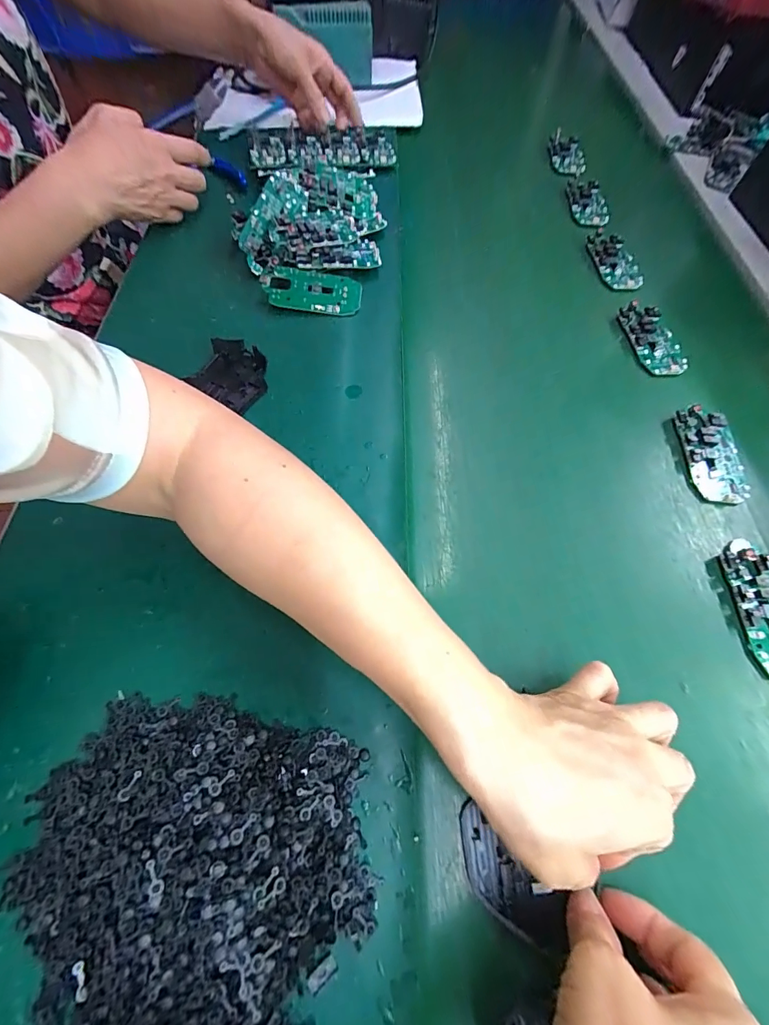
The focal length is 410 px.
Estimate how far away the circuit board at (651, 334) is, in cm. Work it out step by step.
Opposite edges: (632, 300), (672, 377)
Actual size: about 8.6 cm
Size in pixels = sqrt((672 - 632)^2 + (377 - 300)^2) = 87 px
Depth = focal length * actual size / size in pixels = 410 * 8.6 / 87 = 40.5 cm
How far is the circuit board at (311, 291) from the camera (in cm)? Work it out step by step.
Opposite edges: (260, 282), (361, 296)
Actual size: about 10.4 cm
Size in pixels = sqrt((361 - 260)^2 + (296 - 282)^2) = 102 px
Depth = focal length * actual size / size in pixels = 410 * 10.4 / 102 = 41.8 cm
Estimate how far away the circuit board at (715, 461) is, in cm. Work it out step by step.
Opposite edges: (696, 405), (725, 505)
Actual size: about 8.8 cm
Size in pixels = sqrt((725 - 696)^2 + (505 - 405)^2) = 104 px
Depth = focal length * actual size / size in pixels = 410 * 8.8 / 104 = 34.7 cm
